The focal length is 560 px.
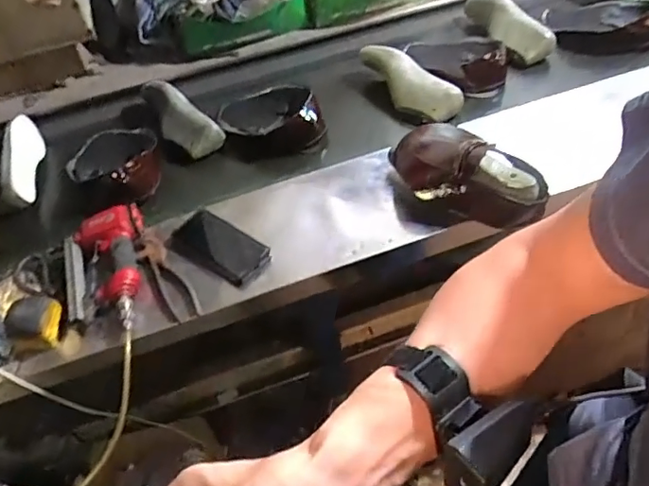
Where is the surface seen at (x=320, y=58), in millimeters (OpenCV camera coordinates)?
(-10, -421, 1269)

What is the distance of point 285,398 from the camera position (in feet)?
4.826

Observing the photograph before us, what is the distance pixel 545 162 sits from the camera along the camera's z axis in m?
1.162

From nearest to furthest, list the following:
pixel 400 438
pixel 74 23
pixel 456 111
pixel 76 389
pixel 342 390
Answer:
pixel 400 438 → pixel 74 23 → pixel 76 389 → pixel 456 111 → pixel 342 390

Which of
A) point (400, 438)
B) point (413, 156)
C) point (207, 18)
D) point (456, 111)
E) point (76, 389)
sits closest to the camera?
point (400, 438)

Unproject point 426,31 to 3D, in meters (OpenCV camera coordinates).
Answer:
(0.231, -0.480, 1.266)

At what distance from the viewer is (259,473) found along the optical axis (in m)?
0.312

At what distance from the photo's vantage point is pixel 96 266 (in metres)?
0.940

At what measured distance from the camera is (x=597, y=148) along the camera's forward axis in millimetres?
1162

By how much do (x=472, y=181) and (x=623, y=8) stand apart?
1.994 ft

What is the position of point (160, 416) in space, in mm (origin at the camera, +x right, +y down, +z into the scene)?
(-406, 429, 1378)

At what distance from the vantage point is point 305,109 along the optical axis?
109.9 cm

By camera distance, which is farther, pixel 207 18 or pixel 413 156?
pixel 207 18

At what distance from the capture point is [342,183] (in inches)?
39.53

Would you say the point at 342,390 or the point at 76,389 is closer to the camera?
the point at 76,389

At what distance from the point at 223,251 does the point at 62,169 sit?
0.462 metres

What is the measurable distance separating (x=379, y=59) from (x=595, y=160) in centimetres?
50.3

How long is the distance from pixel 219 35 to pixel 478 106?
1.944 ft

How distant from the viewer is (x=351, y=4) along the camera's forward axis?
4.068 ft

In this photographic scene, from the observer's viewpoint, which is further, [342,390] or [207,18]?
[342,390]

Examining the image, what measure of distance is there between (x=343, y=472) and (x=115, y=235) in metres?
0.726

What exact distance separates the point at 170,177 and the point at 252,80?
29.9cm

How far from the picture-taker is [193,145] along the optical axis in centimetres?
112.0
